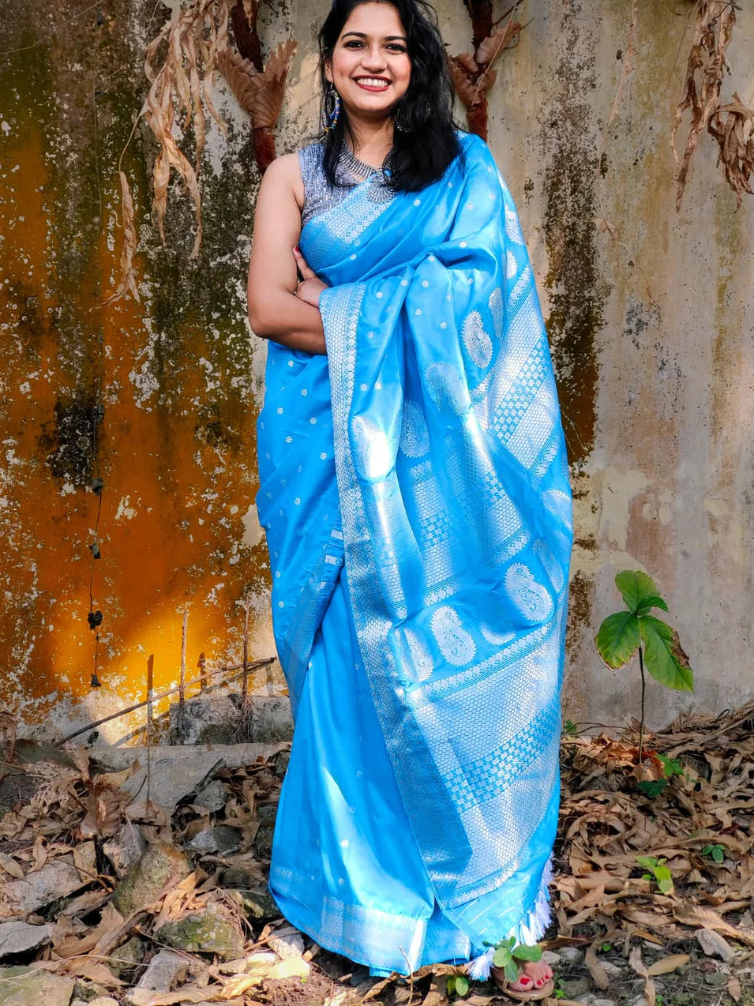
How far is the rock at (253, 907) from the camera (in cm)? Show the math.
Edge pixels: (226, 890), (279, 917)
True size: about 12.6 cm
Size in the image = sqrt((279 - 226)^2 + (917 - 890)^2) = 59 px
Focal length: about 1000 px
Distance = focal length * true size / size in the image = 1000 * 12.6 / 59 = 213.6 cm
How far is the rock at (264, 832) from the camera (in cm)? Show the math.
Edge pixels: (267, 804), (260, 859)
True size: about 13.9 cm
Size in the image = sqrt((267 - 260)^2 + (859 - 804)^2) = 55 px
Distance = focal length * true size / size in the image = 1000 * 13.9 / 55 = 252.7 cm
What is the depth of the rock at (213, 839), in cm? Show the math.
Edge pixels: (185, 844), (240, 842)
True size: about 13.5 cm
Size in the image = sqrt((240 - 185)^2 + (844 - 842)^2) = 55 px
Distance = focal length * true size / size in the image = 1000 * 13.5 / 55 = 245.5 cm
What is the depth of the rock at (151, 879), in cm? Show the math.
Edge pixels: (180, 849), (118, 911)
True size: about 19.0 cm
Size in the image = sqrt((180 - 118)^2 + (911 - 849)^2) = 88 px
Distance = focal length * true size / size in the image = 1000 * 19.0 / 88 = 215.9 cm
